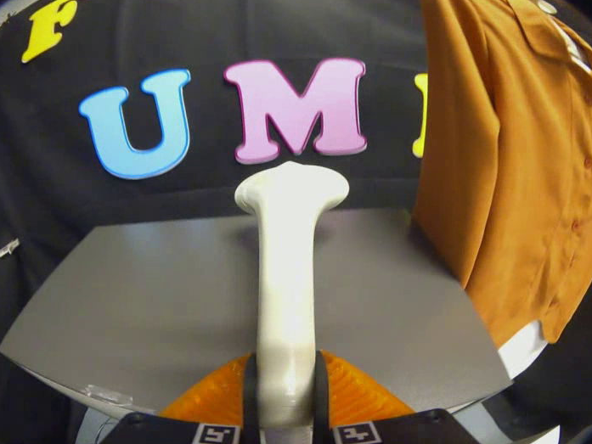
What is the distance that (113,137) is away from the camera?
60.1cm

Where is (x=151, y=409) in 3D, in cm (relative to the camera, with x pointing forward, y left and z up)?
(14.0, 10.8, -16.0)

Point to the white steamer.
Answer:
(290,261)

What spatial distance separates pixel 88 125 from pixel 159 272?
611 mm

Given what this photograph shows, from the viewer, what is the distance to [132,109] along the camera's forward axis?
1.894 ft

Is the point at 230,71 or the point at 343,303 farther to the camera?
the point at 230,71

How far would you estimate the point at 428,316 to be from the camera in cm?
21.7

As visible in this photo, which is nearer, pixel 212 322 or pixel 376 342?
pixel 376 342

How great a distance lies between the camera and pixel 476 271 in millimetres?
245

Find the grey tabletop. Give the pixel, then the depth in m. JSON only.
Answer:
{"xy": [147, 295], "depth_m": 0.263}

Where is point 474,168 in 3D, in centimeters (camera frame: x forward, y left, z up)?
(21.1, -16.1, 5.8)

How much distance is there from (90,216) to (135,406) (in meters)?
0.791

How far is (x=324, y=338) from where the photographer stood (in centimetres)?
20.8

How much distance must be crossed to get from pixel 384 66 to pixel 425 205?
1.790ft

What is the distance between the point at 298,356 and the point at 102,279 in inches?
11.85

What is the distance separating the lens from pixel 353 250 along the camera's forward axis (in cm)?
31.8

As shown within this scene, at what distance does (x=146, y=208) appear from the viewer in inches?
28.78

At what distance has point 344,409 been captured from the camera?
7.8 centimetres

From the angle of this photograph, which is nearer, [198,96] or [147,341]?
[147,341]
